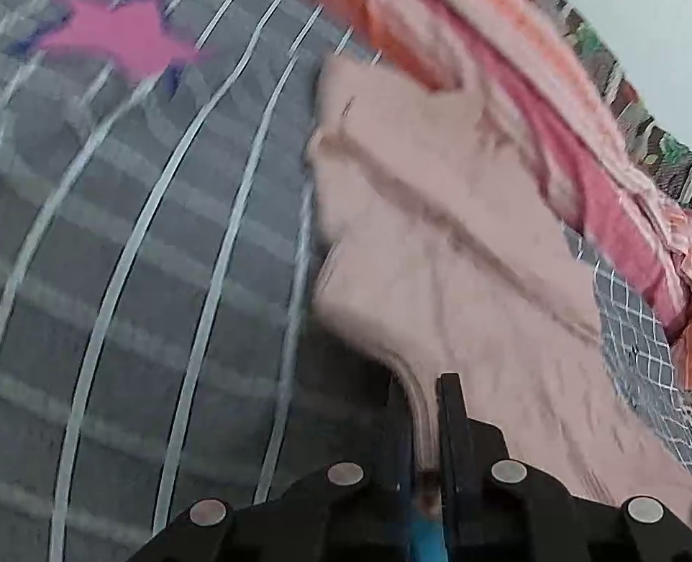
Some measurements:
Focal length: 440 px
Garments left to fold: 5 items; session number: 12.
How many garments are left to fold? There are 5 items left to fold.
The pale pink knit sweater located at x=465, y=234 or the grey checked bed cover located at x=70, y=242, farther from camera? pale pink knit sweater
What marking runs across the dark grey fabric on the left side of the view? Pale, light-coloured lines.
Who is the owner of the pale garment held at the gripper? The photo cannot show its owner.
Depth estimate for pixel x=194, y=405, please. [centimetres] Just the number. 17.1
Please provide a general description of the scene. A black gripper is positioned at the edge of a pale pink piece of clothing lying on a grey fabric surface. Brightly coloured fabric lies along the upper right, and a pink star shape appears at the upper left.
